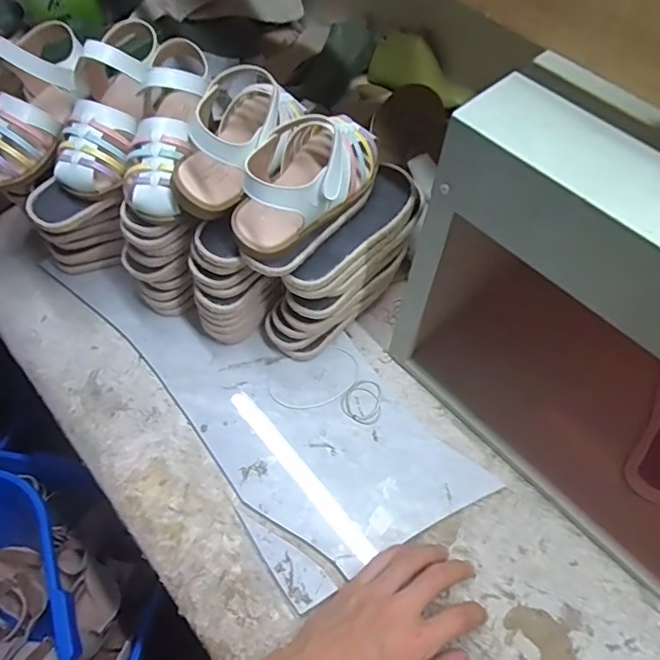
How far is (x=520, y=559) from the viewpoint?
0.42 m

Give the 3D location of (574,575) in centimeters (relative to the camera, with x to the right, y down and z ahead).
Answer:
(19.8, 20.0, 41.5)

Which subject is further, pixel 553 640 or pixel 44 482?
pixel 44 482

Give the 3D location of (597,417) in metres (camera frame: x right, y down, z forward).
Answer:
(0.242, 0.080, 0.474)

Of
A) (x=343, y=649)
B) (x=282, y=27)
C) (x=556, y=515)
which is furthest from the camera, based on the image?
(x=282, y=27)

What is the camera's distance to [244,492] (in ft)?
1.42

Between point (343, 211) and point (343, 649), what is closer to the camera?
point (343, 649)

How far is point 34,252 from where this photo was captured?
0.55 meters

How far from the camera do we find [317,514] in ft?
1.39

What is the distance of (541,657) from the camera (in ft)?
1.26

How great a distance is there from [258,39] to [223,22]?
53mm

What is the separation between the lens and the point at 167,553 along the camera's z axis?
1.319 feet

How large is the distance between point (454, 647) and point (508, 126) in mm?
363

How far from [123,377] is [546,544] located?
16.19 inches

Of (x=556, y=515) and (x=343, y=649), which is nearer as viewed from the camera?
(x=343, y=649)

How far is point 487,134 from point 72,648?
2.210ft

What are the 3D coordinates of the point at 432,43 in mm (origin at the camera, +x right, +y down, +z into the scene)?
(120, -342, 641)

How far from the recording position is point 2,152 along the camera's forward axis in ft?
1.39

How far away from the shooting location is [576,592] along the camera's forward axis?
409 millimetres

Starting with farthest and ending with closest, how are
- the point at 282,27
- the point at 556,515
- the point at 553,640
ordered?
the point at 282,27, the point at 556,515, the point at 553,640

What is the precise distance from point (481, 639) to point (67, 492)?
2.217 ft

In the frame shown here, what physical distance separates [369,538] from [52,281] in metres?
0.42

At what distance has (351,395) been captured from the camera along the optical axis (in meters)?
0.48
